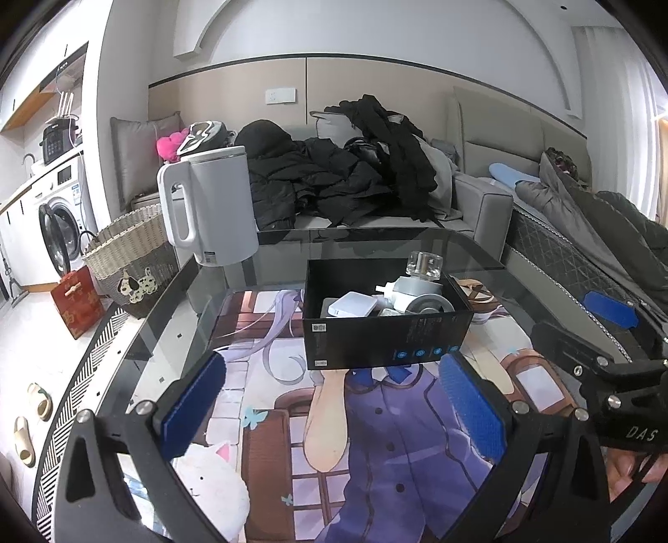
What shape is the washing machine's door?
The washing machine's door is round.

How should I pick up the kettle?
Grip it by its side handle and keep it upright in case there is hot water inside.

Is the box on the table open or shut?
Open at the top

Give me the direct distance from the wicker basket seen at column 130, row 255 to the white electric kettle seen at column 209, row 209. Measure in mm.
Straight-line distance, the wicker basket seen at column 130, row 255 to the white electric kettle seen at column 209, row 209: 686 millimeters.

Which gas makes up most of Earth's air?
Nitrogen

